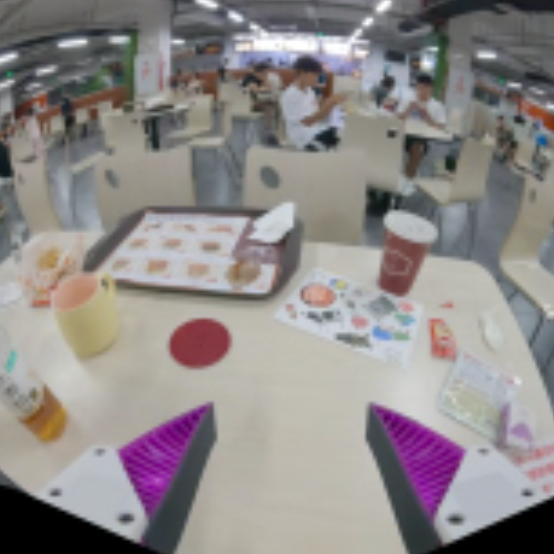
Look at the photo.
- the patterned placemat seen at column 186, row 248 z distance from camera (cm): 61.7
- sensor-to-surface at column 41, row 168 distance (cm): 102.6
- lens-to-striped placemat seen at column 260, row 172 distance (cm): Striped placemat not visible.
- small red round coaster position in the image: column 200, row 345
